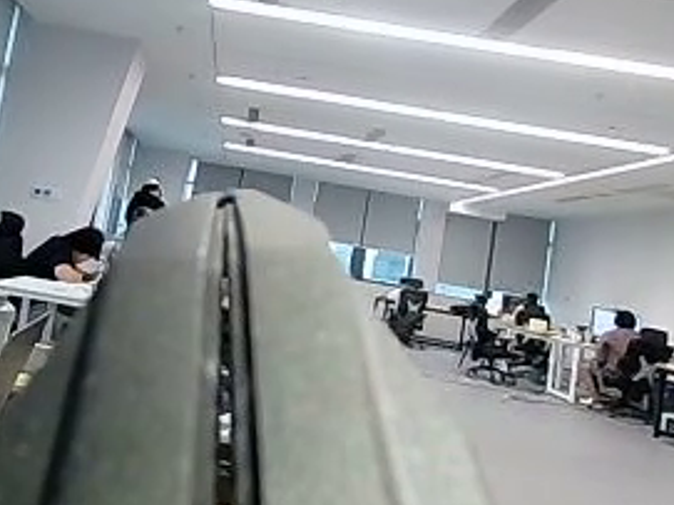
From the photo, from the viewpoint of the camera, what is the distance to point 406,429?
66 millimetres

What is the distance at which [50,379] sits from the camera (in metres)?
0.068

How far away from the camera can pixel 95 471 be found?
0.061 metres

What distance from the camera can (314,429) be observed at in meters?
0.065
